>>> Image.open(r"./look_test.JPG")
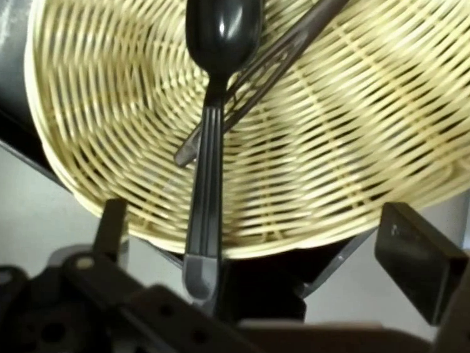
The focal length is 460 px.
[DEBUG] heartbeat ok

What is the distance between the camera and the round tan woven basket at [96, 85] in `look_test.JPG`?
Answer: The range from the camera to the round tan woven basket at [96, 85] in `look_test.JPG` is 8 in.
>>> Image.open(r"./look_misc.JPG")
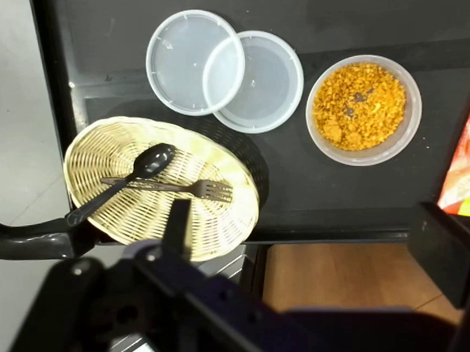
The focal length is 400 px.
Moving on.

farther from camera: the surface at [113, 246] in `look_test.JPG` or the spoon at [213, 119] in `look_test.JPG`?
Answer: Between the surface at [113, 246] in `look_test.JPG` and the spoon at [213, 119] in `look_test.JPG`, the object deeper in the scene is the spoon at [213, 119] in `look_test.JPG`.
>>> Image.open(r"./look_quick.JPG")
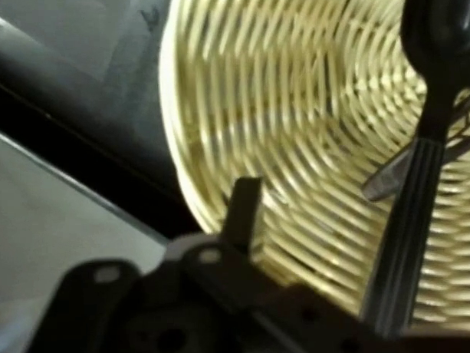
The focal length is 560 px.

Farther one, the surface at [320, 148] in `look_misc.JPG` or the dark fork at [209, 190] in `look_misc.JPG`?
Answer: From the camera's viewpoint, the farther of the surface at [320, 148] in `look_misc.JPG` and the dark fork at [209, 190] in `look_misc.JPG` is the dark fork at [209, 190] in `look_misc.JPG`.
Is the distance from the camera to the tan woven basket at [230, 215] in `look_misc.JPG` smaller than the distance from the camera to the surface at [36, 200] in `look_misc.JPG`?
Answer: Yes
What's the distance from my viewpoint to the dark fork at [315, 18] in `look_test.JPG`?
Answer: Seen from the camera, the dark fork at [315, 18] in `look_test.JPG` lies at a depth of 8 in.
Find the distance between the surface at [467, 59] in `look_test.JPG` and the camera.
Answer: Seen from the camera, the surface at [467, 59] in `look_test.JPG` lies at a depth of 8 in.
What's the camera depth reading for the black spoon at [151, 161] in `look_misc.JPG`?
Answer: From the look of it, the black spoon at [151, 161] in `look_misc.JPG` is 20 in from the camera.
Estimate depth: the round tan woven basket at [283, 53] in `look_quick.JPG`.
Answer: Relative to the camera, the round tan woven basket at [283, 53] in `look_quick.JPG` sits at a depth of 7 in.
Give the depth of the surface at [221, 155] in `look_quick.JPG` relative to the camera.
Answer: The scene depth at the surface at [221, 155] in `look_quick.JPG` is 7 in.
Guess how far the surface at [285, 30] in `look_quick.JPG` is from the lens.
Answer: Seen from the camera, the surface at [285, 30] in `look_quick.JPG` lies at a depth of 6 in.
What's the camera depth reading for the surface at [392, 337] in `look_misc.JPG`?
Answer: Looking through the camera, the surface at [392, 337] in `look_misc.JPG` is about 3 in away.
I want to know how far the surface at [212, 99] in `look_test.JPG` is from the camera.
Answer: The estimated depth of the surface at [212, 99] in `look_test.JPG` from the camera is 9 in.
